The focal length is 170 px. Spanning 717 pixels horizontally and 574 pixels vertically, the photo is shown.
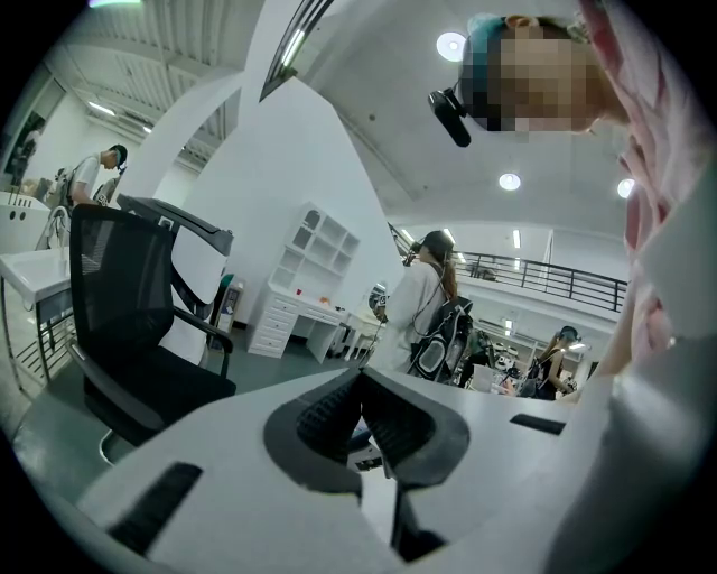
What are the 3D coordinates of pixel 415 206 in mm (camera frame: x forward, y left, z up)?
(6661, -2468, 3366)

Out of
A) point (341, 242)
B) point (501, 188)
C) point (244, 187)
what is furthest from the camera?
point (501, 188)

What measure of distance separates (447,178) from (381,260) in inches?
172.67

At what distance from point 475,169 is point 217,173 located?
6129 mm

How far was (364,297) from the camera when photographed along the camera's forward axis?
10.211 ft

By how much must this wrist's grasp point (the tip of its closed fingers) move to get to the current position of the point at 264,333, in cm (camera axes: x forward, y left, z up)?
(151.5, 99.2, -46.3)

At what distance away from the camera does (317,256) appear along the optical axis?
2247 millimetres

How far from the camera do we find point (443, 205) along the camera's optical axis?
581.3 centimetres

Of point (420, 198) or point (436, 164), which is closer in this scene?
point (436, 164)

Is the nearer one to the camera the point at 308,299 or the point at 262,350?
the point at 262,350

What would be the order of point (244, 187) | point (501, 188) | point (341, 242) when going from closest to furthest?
point (244, 187) < point (341, 242) < point (501, 188)

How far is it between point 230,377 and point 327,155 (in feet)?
9.516

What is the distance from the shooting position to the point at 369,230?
2842 millimetres

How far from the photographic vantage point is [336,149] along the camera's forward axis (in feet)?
7.037

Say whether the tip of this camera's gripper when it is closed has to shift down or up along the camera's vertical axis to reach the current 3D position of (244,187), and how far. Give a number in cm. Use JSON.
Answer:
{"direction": "up", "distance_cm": 119.9}

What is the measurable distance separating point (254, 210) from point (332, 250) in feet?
3.717

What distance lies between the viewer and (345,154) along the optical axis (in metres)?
2.249

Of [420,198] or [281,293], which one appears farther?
[420,198]

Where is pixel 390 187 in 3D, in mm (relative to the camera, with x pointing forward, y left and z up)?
(6343, -1357, 4027)

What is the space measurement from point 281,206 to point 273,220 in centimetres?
20.1

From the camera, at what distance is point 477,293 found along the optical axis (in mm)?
3945

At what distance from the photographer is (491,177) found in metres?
3.753

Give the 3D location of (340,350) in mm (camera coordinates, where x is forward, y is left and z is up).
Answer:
(2573, 280, -1042)

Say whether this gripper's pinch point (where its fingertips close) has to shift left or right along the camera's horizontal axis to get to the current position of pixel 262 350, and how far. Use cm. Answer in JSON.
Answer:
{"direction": "left", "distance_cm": 105.0}

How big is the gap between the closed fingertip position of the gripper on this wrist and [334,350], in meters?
2.600

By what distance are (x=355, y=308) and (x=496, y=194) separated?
5732 mm

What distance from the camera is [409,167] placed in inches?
202.75
